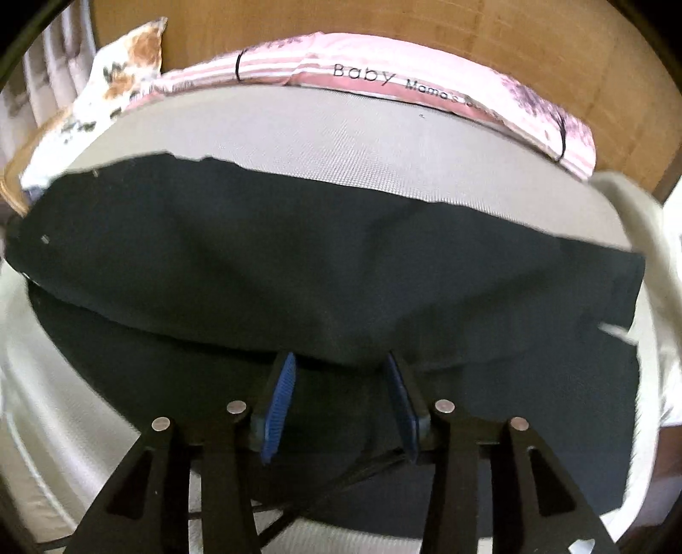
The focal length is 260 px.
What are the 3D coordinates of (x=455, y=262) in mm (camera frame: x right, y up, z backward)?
(84, 19, -176)

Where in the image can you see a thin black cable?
(349, 479)

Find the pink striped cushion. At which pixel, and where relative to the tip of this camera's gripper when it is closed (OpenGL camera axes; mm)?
(383, 81), offset (66, 351, -173)

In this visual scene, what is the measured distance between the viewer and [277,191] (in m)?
0.200

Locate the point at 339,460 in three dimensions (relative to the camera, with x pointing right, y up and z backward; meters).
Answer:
(0.001, -0.093, -0.122)

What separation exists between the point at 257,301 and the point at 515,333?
0.604 ft

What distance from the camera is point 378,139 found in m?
0.269

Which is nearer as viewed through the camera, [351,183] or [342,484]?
[342,484]

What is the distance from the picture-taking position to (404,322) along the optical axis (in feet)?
0.521

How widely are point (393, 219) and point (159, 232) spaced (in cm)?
19.2

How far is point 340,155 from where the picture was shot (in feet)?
0.820

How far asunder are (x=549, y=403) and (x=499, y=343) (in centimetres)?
7.0

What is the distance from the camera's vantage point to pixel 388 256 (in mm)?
177

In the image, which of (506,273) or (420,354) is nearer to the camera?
(420,354)

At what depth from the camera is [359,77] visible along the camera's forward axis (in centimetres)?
30.7

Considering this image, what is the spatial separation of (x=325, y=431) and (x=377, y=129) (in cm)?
32.2

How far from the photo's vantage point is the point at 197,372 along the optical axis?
0.143 meters

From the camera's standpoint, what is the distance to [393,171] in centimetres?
24.1

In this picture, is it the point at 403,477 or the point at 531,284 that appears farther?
the point at 531,284

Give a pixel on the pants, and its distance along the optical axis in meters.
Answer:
(319, 264), 0.174 meters
